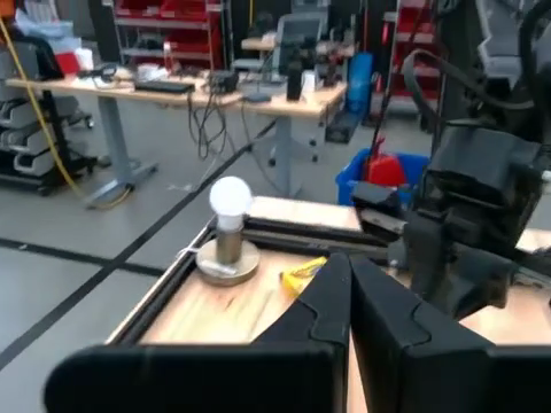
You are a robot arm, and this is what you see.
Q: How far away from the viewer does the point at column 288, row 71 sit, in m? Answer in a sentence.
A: The point at column 288, row 71 appears at a camera distance of 1.761 meters.
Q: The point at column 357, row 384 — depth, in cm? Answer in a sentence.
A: The range from the camera to the point at column 357, row 384 is 41.0 centimeters.
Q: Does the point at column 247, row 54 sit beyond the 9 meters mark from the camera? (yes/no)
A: no
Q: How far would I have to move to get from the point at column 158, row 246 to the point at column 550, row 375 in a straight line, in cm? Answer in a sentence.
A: From the point at column 158, row 246 to the point at column 550, row 375 it is 222.1 centimeters.
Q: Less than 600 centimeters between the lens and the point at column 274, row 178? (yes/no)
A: yes
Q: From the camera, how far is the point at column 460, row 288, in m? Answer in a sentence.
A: The point at column 460, row 288 lies at roughly 0.218 meters from the camera.
